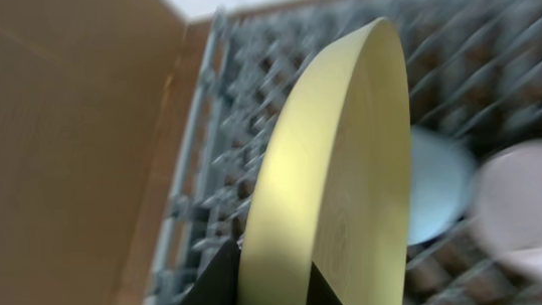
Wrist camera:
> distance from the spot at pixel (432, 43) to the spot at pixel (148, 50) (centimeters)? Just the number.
48.1
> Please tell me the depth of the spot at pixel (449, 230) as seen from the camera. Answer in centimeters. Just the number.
35.1
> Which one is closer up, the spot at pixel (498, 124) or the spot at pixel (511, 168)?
spot at pixel (511, 168)
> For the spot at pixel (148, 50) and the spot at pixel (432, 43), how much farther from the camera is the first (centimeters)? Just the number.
18.3
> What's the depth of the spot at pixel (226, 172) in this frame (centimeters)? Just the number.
50.5
